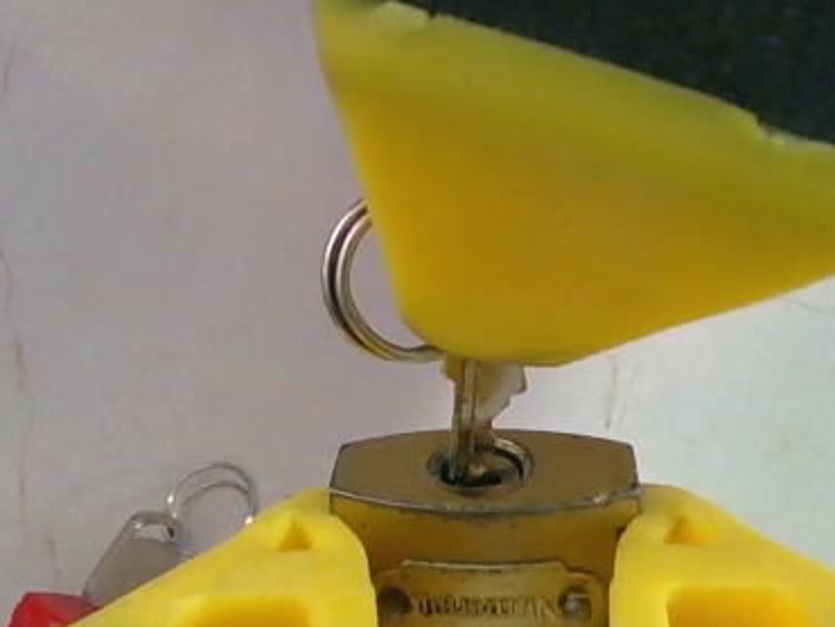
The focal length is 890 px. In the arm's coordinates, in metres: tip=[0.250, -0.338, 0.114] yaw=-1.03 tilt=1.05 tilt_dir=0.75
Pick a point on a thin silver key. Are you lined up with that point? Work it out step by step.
Thin silver key: pixel (472, 411)
Where the gripper would land if lowered vertically: (499, 545)
Error right in the image ≈ 0.002 m
Error up in the image ≈ 0.011 m
Image right, in the arm's axes = (cos(yaw), sin(yaw)) = (cos(-1.03), sin(-1.03)) = (0.515, -0.857)
Image up, in the arm's axes = (-sin(yaw), cos(yaw)) = (0.857, 0.515)
Move = error right × image right + error up × image up = 0.002 × (0.515, -0.857) + 0.011 × (0.857, 0.515) = (0.010, 0.004) m
Goal = tip + move = (0.250, -0.338) + (0.010, 0.004) = (0.260, -0.334) m
Distance to move = √(0.010² + 0.004²) = 0.011 m
Lined up (within 0.02 m)? 0.011 < 0.02, so yes
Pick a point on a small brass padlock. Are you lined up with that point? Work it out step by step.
Small brass padlock: pixel (484, 605)
Where the gripper would land if lowered vertically: (499, 545)
Error right in the image ≈ 0.001 m
Error up in the image ≈ -0.008 m
Image right, in the arm's axes = (cos(yaw), sin(yaw)) = (cos(-1.03), sin(-1.03)) = (0.515, -0.857)
Image up, in the arm's axes = (-sin(yaw), cos(yaw)) = (0.857, 0.515)
Move = error right × image right + error up × image up = 0.001 × (0.515, -0.857) + (-0.008) × (0.857, 0.515) = (-0.006, -0.005) m
Goal = tip + move = (0.250, -0.338) + (-0.006, -0.005) = (0.244, -0.343) m
Distance to move = √((-0.006)² + (-0.005)²) = 0.008 m
Lined up (within 0.02 m)? 0.008 < 0.02, so yes
